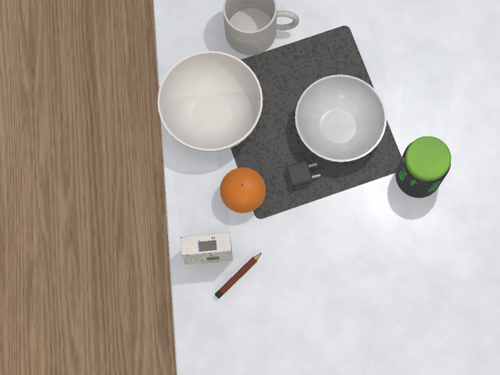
1. What distance separates the box located at (x=206, y=248) from the camera? (Unit: m)
1.55 metres
2. What distance separates the bowl located at (x=341, y=118) from the camera? (Unit: m)
1.68 metres
3. distance camera the surface at (x=207, y=68)
(Unit: m)
1.68 metres
